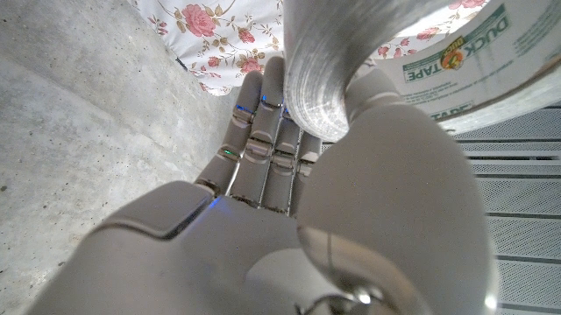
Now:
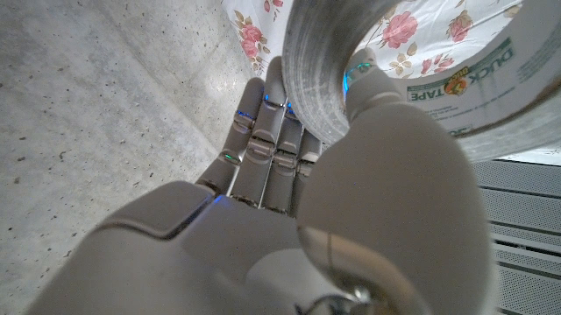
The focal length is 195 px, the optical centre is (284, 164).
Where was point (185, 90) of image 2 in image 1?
[14, 32]
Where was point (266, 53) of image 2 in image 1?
out of view
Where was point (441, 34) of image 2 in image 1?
out of view
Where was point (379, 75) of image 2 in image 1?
moved
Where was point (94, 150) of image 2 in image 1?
out of view
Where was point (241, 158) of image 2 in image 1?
moved
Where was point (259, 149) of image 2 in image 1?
moved
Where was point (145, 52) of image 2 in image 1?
out of view
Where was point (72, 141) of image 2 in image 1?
out of view
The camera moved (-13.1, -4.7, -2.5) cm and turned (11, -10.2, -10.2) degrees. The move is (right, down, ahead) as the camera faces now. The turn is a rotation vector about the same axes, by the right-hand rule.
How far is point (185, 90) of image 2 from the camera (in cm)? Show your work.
Same point in image 1: (14, 32)
Lens distortion: small, but non-square pixels can throw off triangulation
Depth by eye ≈ 53.3 cm
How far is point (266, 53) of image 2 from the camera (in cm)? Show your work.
Same point in image 1: out of view, so can't triangulate
Depth by eye ≈ 54.9 cm
